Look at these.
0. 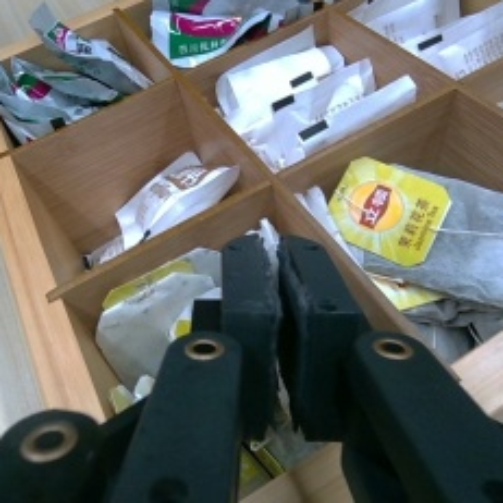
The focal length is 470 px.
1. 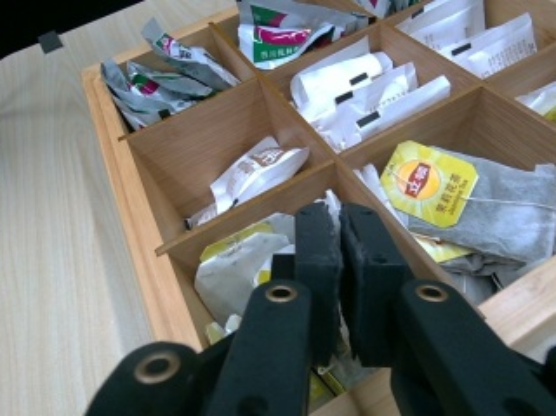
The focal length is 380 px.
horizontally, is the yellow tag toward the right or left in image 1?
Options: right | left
right

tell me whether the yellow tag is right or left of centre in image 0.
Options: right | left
right

